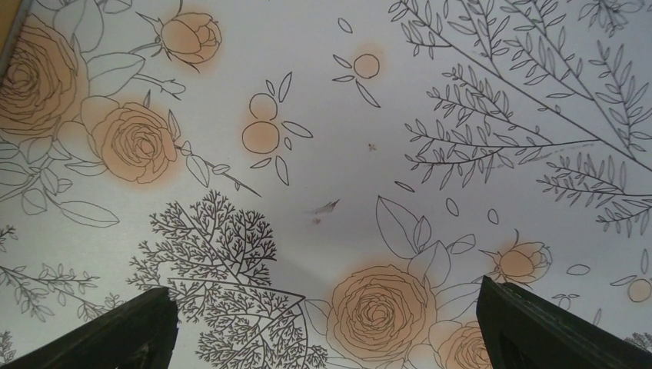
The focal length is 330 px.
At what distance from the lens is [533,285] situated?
122mm

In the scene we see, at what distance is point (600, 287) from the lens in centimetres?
12.3

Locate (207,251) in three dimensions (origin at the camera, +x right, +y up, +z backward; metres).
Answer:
(-0.043, -0.023, -0.118)

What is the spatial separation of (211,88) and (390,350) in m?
0.115

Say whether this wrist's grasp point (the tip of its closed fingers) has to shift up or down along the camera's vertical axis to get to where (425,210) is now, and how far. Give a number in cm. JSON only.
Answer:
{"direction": "up", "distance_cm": 2.6}

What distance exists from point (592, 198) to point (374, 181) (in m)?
0.079

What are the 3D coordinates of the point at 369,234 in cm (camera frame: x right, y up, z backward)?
(1.5, -1.7, -11.8)

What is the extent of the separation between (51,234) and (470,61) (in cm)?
15.7

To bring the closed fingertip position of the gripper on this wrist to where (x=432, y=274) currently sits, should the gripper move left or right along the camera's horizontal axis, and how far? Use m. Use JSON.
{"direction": "right", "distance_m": 0.037}

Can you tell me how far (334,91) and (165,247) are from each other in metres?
0.080

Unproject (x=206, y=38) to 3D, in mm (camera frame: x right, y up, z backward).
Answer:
(-39, 49, -107)

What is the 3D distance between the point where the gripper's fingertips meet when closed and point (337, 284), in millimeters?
25

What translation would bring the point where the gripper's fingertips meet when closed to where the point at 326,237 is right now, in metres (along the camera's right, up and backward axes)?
(-0.002, 0.016, -0.022)

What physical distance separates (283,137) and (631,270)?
13.7 centimetres

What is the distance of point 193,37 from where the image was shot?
0.106m

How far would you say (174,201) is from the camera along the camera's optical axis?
115mm

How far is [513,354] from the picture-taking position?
0.279 feet

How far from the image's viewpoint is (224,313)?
0.121 m

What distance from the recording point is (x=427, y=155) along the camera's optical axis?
114mm

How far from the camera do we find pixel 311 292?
121mm

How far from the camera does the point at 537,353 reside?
2.98 inches
